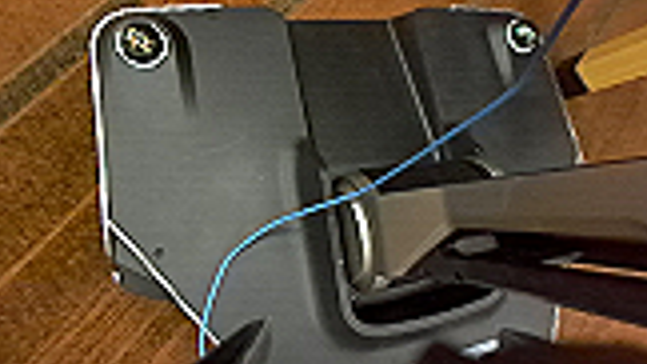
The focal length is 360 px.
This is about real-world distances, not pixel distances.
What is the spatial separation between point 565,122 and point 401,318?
42.3cm

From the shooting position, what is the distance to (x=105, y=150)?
384 mm

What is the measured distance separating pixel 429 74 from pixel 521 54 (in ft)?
0.577

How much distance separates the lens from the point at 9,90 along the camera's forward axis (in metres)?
0.612

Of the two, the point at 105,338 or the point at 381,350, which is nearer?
the point at 381,350

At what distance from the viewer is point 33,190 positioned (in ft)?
2.007

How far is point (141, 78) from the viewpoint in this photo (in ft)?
1.338

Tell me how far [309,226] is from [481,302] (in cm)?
22.0

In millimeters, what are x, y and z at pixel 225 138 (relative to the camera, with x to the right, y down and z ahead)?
(-114, -51, 419)

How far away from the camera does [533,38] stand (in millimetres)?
581

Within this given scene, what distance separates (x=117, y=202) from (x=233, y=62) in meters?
0.209

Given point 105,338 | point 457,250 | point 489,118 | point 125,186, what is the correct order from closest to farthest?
point 457,250
point 125,186
point 489,118
point 105,338

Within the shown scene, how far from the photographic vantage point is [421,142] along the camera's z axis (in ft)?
1.740

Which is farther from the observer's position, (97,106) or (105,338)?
(105,338)

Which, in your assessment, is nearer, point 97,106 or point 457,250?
point 457,250

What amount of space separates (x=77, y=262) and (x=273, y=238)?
437 mm

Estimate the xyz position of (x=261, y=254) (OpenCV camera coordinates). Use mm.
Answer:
(-67, 78, 391)

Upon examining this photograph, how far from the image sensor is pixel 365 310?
0.423 metres

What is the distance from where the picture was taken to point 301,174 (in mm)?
426

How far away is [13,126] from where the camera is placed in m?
0.609

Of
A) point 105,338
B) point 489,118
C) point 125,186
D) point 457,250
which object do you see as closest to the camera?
point 457,250

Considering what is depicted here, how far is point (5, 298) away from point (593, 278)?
769 mm

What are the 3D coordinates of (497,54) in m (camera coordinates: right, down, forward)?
(0.272, -0.201, 0.570)
